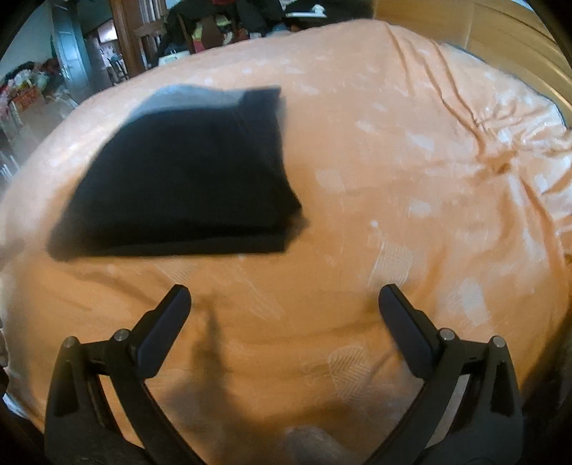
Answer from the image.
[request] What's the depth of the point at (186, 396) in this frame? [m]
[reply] 0.096 meters
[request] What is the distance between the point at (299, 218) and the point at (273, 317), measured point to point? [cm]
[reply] 7.9 centimeters
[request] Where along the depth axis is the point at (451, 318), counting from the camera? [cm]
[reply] 11.3 centimeters
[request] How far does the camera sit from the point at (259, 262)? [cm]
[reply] 14.9 centimeters
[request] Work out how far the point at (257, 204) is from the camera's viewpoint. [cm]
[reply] 15.9 centimeters
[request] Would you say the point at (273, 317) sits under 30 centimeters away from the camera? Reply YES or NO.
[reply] YES
